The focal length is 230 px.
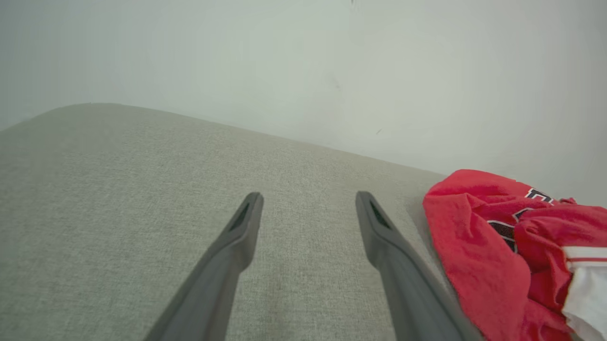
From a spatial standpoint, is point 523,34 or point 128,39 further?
point 523,34

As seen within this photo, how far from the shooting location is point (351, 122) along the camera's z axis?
0.579 meters

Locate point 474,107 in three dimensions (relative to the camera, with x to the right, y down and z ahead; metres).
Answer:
(0.441, -0.148, 0.585)

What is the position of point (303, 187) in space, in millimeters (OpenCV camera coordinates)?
(2, 25, 259)

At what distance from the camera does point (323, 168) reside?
31.0 cm

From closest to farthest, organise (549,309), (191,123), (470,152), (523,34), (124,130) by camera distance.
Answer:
1. (549,309)
2. (124,130)
3. (191,123)
4. (523,34)
5. (470,152)

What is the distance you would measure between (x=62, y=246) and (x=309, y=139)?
494mm

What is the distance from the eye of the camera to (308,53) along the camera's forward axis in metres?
0.488

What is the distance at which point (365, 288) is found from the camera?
174 mm

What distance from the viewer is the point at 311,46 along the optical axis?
48.1 cm

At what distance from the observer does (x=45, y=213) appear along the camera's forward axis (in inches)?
6.22

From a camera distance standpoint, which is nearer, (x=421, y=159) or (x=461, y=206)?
(x=461, y=206)

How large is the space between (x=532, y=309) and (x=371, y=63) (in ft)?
1.567

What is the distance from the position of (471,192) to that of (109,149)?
0.387 m

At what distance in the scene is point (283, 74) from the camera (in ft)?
1.652

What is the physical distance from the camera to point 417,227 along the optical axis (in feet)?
0.828

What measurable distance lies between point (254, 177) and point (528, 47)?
0.705 metres

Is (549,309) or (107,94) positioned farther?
(107,94)

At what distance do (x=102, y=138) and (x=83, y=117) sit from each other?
0.221 ft

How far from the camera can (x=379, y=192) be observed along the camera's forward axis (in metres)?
0.294

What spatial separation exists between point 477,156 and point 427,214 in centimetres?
57.3

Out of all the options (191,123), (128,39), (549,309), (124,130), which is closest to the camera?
(549,309)

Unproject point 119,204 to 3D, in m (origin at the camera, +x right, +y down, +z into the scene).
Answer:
(-0.142, 0.031, 0.180)
